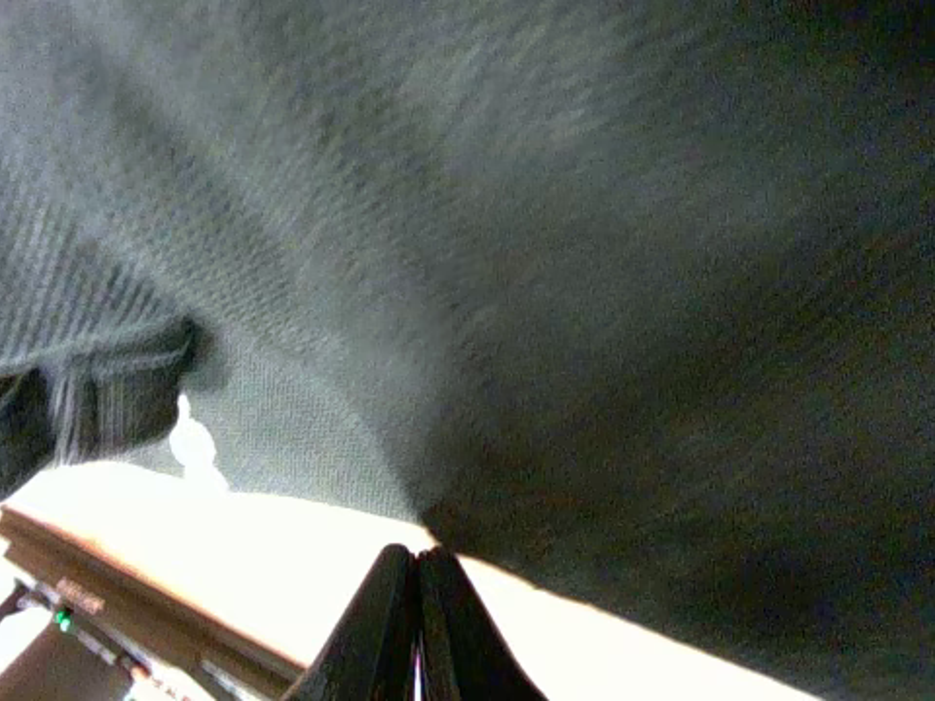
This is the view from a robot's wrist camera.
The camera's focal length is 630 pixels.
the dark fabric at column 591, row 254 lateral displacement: right 18 millimeters
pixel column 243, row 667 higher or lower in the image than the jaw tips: lower
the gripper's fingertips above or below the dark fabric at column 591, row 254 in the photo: below
